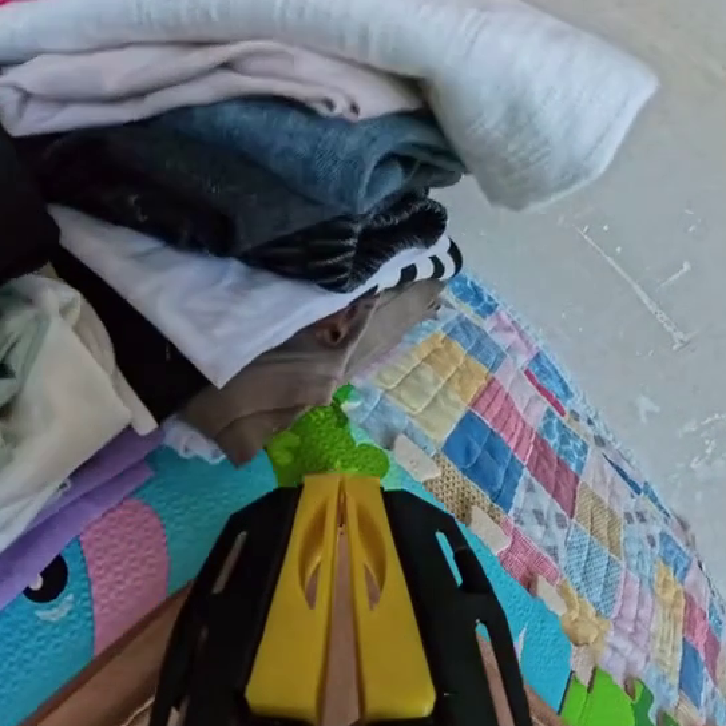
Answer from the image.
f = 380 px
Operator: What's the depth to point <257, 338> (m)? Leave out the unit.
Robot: 0.17
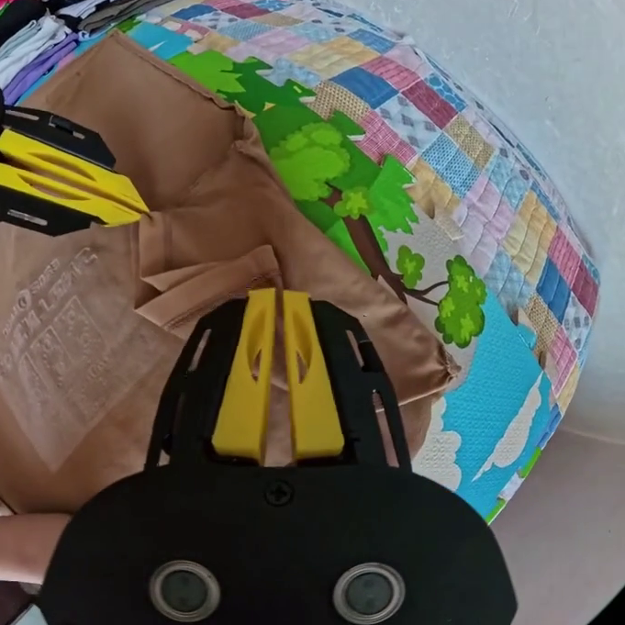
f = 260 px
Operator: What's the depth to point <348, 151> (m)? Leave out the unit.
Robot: 0.26
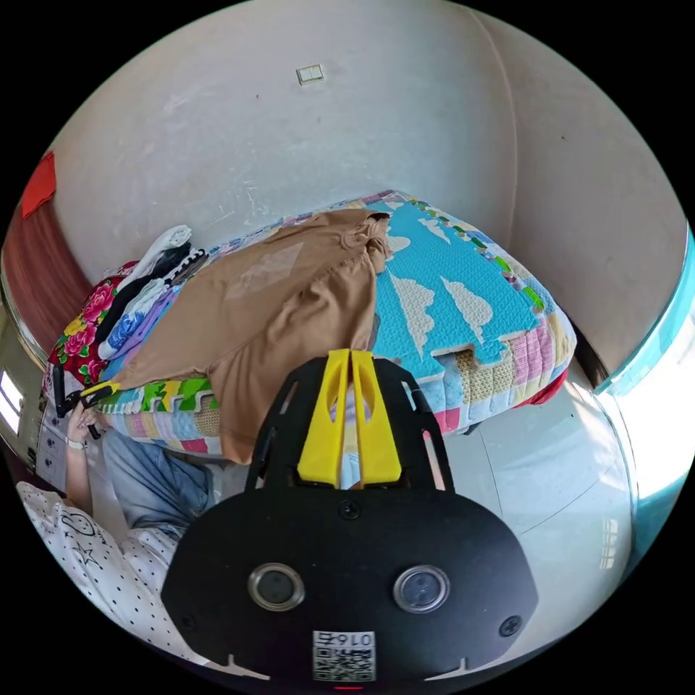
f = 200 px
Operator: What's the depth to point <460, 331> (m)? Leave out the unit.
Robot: 0.23
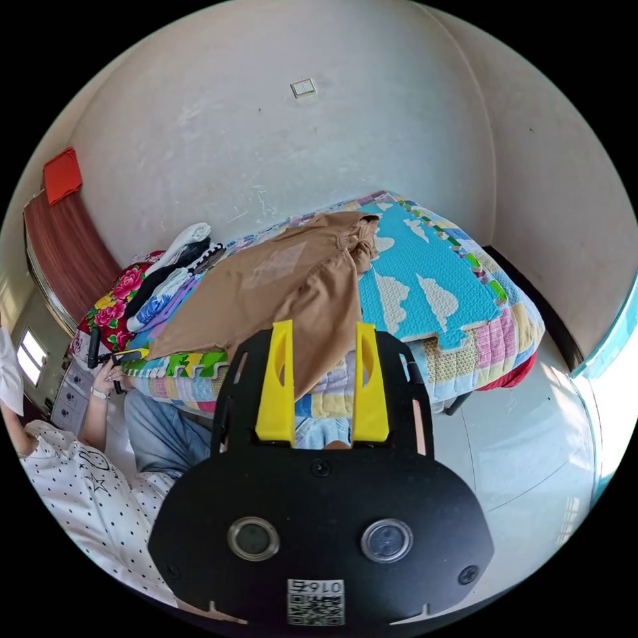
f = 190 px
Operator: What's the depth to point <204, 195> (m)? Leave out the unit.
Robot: 0.93
